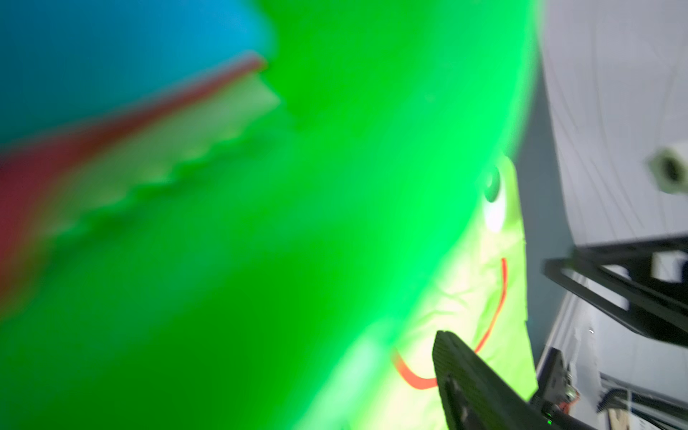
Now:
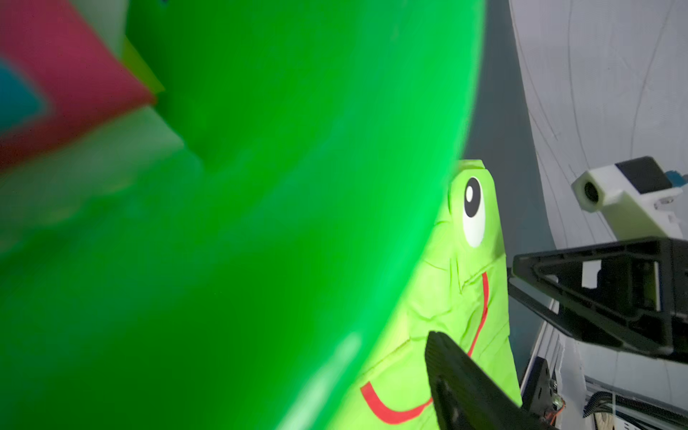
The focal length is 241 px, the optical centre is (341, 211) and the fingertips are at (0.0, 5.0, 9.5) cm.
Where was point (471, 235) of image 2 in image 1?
[490, 220]
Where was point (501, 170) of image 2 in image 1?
[521, 159]
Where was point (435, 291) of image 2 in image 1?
[458, 271]
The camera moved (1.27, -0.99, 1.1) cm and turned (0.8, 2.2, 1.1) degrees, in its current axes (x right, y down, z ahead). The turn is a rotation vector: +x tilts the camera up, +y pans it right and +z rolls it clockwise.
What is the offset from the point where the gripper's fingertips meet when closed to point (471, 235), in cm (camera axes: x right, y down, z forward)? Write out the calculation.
Match in image 1: (490, 220)
Lens distortion: small
With the camera's turn undone = (490, 220) rotated by (-0.8, -2.2, -1.1) degrees = (478, 220)
Parallax in y = 220 − 235 = -15 px
Pixels from centre = 220 − 211 = 9 px
Depth = (focal length × move down − pixels from centre × move ahead) / parallax = (241 × (-0.99) − 9 × 1.1) / (-15) = (-238.59 − 9.9) / (-15) = -248.49 / (-15) = 16.6 cm
Right of the camera = (x − centre x) × depth / focal length = (471 − 341) × 16.6 / 241 = 9.0 cm
Down from the camera = (y − centre y) × depth / focal length = (235 − 211) × 16.6 / 241 = 1.7 cm
From the fingertips = (right, down, depth) − fingertips = (9.0, 1.7, 16.6) − (0.0, 5.0, 9.5) = (9.0, -3.3, 7.1) cm
Between the fingers? no
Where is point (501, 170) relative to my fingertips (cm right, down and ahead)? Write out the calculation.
Match in image 1: (521, 159)
Lens distortion: small
With the camera's turn undone = (521, 159) rotated by (-0.8, -2.2, -1.1) degrees = (506, 161)
Parallax in y = 161 − 170 = -9 px, too small to triangulate
Depth ≈ 26.9 cm
Right of the camera ≈ 17.9 cm
Down from the camera ≈ -4.3 cm
From the fingertips = (right, down, depth) − fingertips = (17.9, -4.3, 26.9) − (0.0, 5.0, 9.5) = (17.9, -9.3, 17.4) cm
Between the fingers? no
